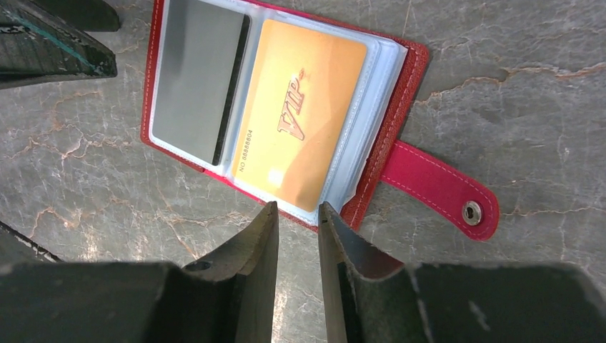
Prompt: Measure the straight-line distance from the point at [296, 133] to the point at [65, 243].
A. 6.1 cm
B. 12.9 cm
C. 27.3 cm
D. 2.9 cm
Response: C.

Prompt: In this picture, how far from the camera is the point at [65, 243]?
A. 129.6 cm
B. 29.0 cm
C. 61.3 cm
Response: B.

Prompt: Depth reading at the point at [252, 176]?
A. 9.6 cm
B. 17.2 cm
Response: B.

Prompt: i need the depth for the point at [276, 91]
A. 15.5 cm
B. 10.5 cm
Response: A.

